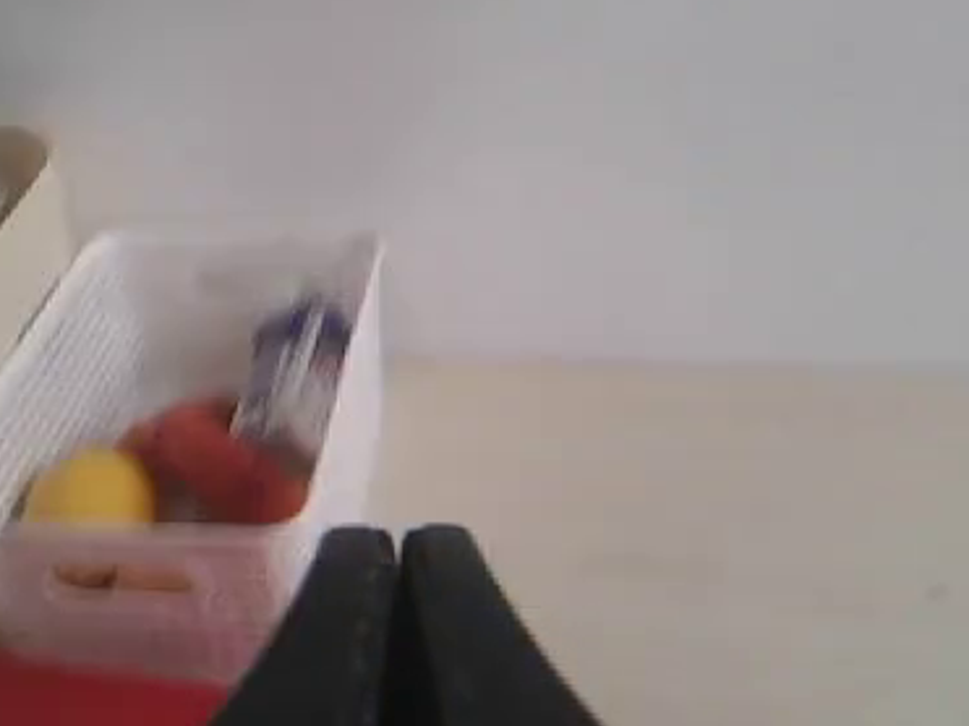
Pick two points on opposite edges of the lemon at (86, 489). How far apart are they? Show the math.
True size ~ 4.9 cm
Opposite edges: (30, 489), (152, 489)
Apparent size = 152 - 30 = 122 px
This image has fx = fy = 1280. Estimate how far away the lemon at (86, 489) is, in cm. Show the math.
Depth = focal length * true size / apparent size = 1280 * 4.9 / 122 = 51.4 cm
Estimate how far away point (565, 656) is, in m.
0.480
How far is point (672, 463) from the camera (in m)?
0.567
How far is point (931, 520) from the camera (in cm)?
52.6
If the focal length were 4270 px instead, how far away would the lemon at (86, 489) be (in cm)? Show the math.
Depth = focal length * true size / apparent size = 4270 * 4.9 / 122 = 171.5 cm
